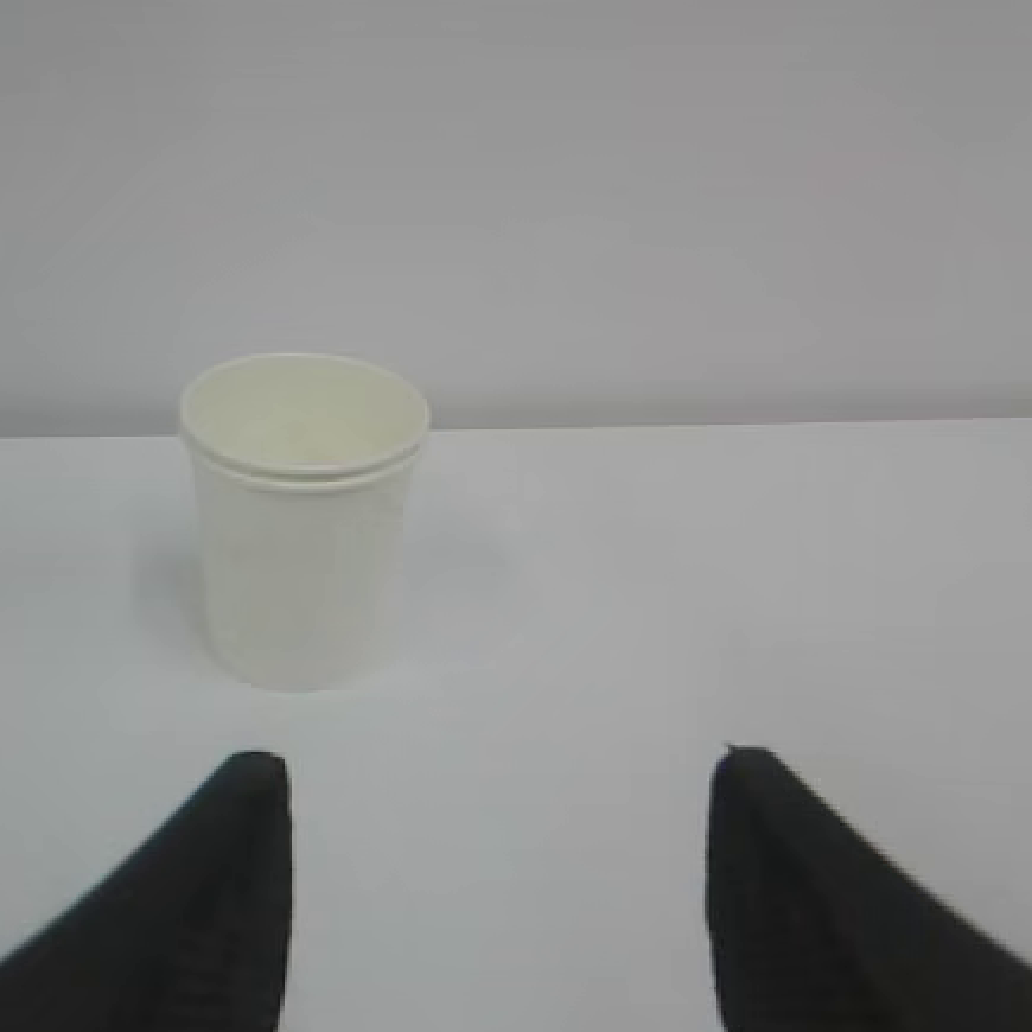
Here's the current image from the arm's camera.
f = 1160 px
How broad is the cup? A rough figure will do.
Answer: Roughly 0.06 m.
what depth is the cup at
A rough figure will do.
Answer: Roughly 0.32 m.
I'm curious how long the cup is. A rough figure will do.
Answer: Roughly 0.10 m.
